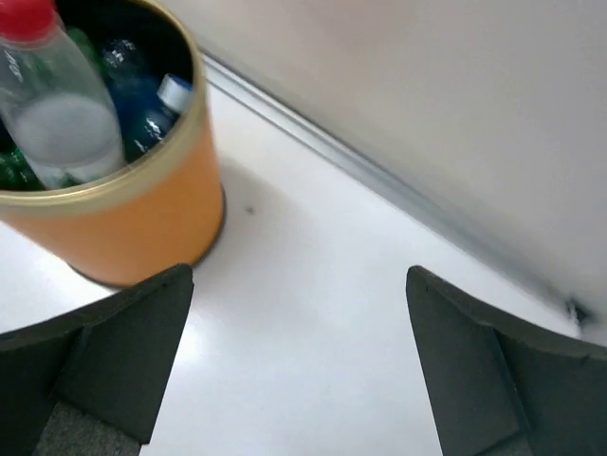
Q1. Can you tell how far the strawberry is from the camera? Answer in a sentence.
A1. I'd need a view that shows the strawberry, and this one doesn't.

Q2. Not the pixel distance, the real one: how far is pixel [478, 367] from pixel [349, 104]? Tell me briefly.
A2. 20.4 inches or so.

Q3. Let me know the depth of the blue-capped bottle. Answer in a sentence.
A3. The camera is 14.7 inches from the blue-capped bottle.

